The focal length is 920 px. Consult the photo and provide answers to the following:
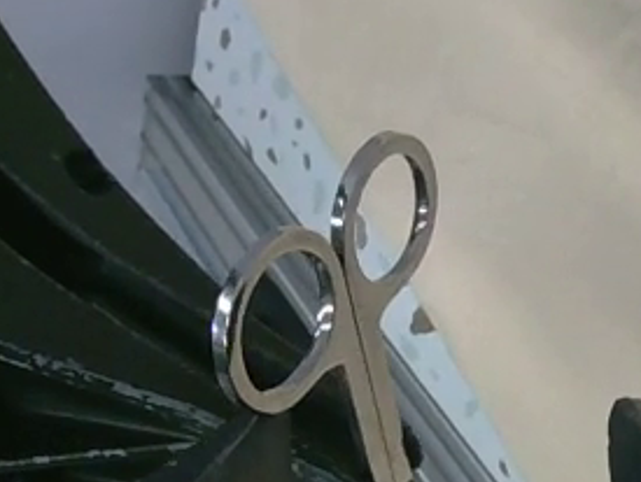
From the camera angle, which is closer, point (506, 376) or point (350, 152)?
point (506, 376)

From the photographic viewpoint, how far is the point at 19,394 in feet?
0.569

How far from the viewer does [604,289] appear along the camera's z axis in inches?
12.37

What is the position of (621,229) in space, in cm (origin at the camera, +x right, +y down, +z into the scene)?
(10.3, -0.4, 30.4)

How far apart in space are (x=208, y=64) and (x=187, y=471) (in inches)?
20.29

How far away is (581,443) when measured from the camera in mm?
332

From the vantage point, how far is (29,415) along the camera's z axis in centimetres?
17.5

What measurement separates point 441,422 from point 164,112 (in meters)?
0.340

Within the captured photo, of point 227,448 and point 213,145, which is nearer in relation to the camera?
point 227,448

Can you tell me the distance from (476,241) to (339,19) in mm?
141

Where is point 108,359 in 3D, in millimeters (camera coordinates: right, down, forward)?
(-34, 20, 155)

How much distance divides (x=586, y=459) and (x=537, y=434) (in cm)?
2.7

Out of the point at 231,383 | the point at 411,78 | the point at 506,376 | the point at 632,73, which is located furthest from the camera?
the point at 411,78

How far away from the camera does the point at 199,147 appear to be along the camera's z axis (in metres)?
0.622

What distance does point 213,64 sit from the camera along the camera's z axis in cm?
59.7

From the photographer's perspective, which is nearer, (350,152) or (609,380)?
(609,380)

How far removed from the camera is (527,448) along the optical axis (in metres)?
0.362

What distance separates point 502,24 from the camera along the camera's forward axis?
0.348 metres

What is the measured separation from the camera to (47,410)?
17.3 cm

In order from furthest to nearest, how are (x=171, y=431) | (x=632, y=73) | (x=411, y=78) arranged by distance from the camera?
(x=411, y=78) → (x=632, y=73) → (x=171, y=431)

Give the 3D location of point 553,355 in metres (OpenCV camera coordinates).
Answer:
(0.089, 0.044, 0.343)

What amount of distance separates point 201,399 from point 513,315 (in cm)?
22.5

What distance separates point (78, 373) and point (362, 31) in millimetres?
314
